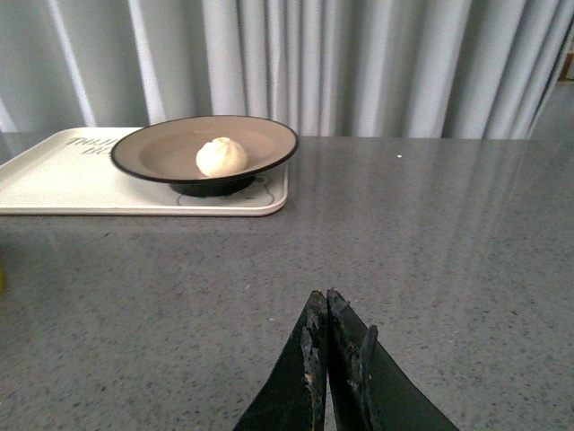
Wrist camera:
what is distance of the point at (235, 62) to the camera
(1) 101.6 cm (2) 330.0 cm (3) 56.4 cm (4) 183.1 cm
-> 3
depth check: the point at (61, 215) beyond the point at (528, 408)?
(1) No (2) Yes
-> 2
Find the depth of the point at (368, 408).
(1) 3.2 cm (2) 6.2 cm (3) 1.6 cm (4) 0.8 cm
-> 2
